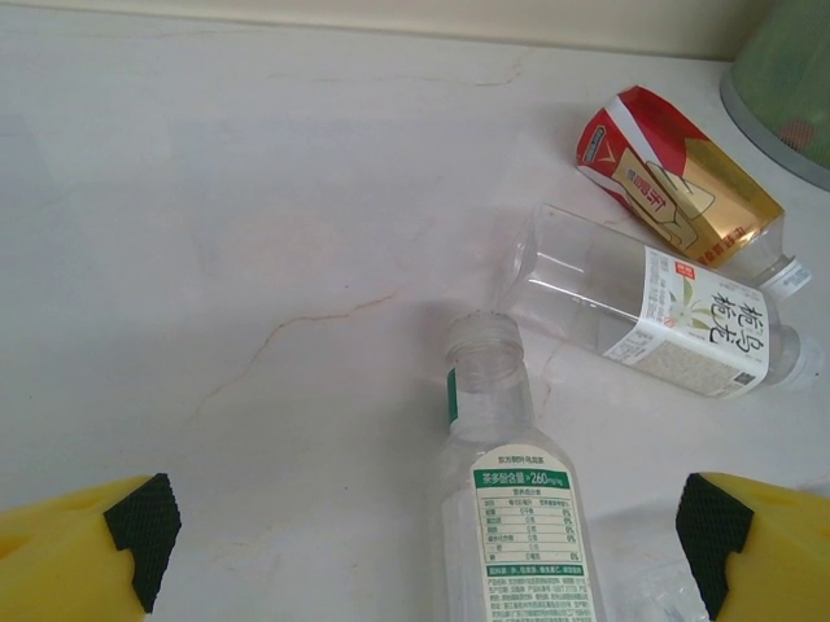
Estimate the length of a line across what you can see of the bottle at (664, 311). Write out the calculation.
Actual size: about 7.2 cm
Edges: (642, 371), (684, 260)
Apparent size = sqrt((684 - 642)^2 + (371 - 260)^2) = 119 px
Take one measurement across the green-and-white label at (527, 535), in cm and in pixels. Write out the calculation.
Actual size: about 3.9 cm
Edges: (479, 541), (580, 530)
Apparent size = sqrt((580 - 479)^2 + (541 - 530)^2) = 102 px
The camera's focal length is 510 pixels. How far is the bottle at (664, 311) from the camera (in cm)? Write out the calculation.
Distance from the camera = focal length * actual size / apparent size = 510 * 7.2 / 119 = 30.9 cm
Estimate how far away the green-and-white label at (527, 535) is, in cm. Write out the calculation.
Distance from the camera = focal length * actual size / apparent size = 510 * 3.9 / 102 = 19.5 cm
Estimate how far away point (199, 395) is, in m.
0.252
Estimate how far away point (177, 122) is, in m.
0.346
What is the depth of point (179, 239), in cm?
29.7
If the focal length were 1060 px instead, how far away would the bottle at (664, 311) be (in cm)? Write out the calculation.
Distance from the camera = focal length * actual size / apparent size = 1060 * 7.2 / 119 = 64.1 cm
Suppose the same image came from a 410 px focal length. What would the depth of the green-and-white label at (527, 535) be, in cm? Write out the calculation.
Distance from the camera = focal length * actual size / apparent size = 410 * 3.9 / 102 = 15.7 cm
